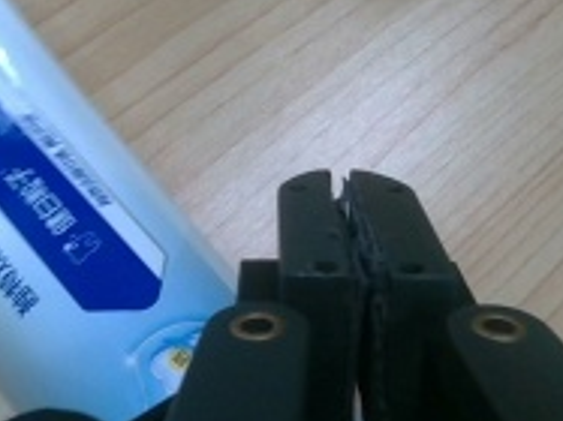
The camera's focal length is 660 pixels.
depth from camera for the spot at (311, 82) 14.7 centimeters
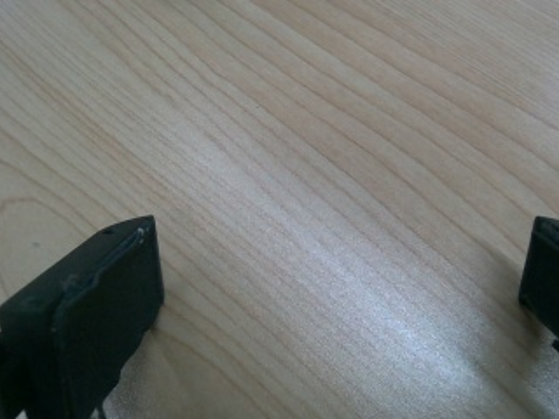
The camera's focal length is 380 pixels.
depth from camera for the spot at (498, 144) 11.4 centimeters
